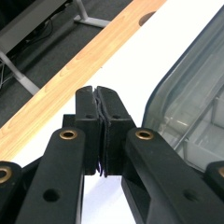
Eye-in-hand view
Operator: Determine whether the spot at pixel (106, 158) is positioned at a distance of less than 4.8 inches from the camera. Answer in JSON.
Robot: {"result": true}
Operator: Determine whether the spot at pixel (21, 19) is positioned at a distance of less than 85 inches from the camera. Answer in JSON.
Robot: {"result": true}
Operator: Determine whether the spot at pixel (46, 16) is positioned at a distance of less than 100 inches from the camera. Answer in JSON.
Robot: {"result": true}
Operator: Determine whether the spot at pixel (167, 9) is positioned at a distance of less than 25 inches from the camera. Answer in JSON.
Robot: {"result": true}
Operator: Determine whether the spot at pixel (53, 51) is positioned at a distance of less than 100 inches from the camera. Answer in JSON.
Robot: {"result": true}
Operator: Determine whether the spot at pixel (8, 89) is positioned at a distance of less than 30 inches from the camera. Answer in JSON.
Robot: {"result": false}
